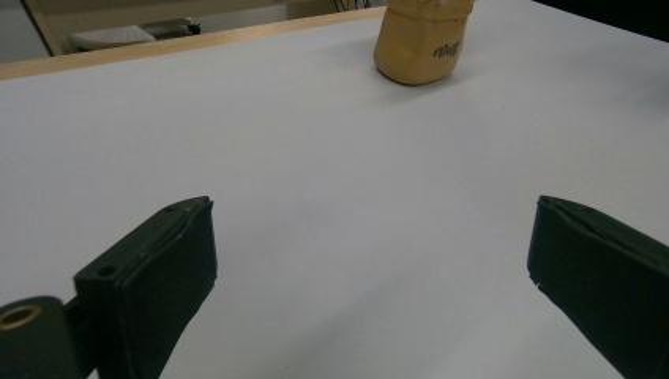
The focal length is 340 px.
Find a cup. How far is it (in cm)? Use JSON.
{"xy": [422, 35], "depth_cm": 29.6}
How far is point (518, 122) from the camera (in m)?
0.292
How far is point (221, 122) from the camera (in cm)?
26.8
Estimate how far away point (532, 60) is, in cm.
39.2
